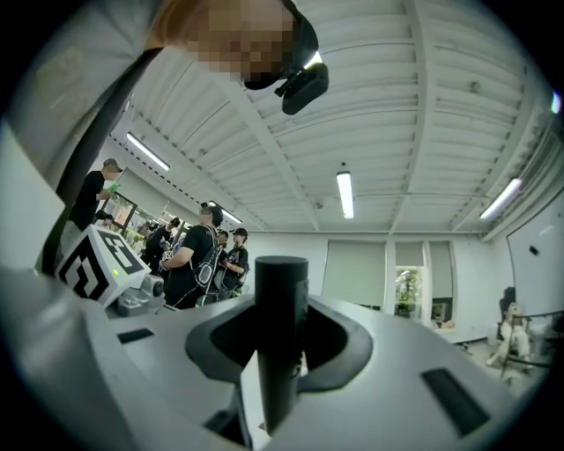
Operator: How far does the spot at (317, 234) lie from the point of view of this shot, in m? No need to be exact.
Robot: 3.9
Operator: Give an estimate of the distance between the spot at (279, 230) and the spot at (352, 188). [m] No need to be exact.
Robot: 2.6
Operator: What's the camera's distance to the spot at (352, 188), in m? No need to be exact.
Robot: 2.2
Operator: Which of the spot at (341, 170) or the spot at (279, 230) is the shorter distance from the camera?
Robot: spot at (341, 170)
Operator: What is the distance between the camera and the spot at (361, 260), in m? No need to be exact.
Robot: 3.1
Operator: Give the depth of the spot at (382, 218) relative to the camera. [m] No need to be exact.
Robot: 2.7
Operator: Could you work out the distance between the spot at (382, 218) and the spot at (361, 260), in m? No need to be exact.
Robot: 1.2
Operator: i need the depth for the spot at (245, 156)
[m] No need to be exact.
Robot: 2.1
